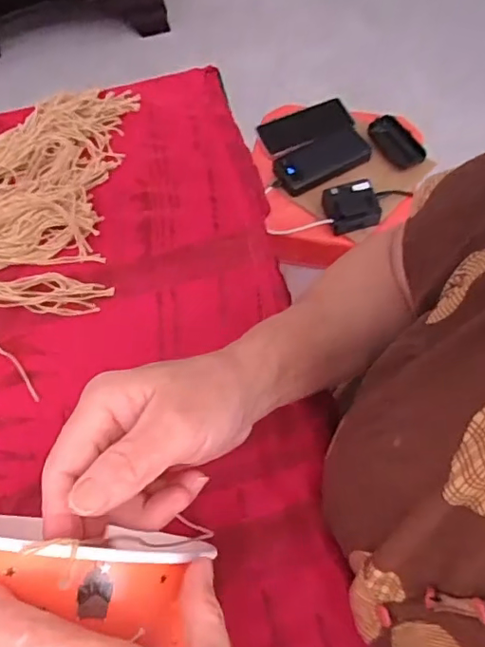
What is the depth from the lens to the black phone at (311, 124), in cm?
93.9
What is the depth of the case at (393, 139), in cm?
90.0
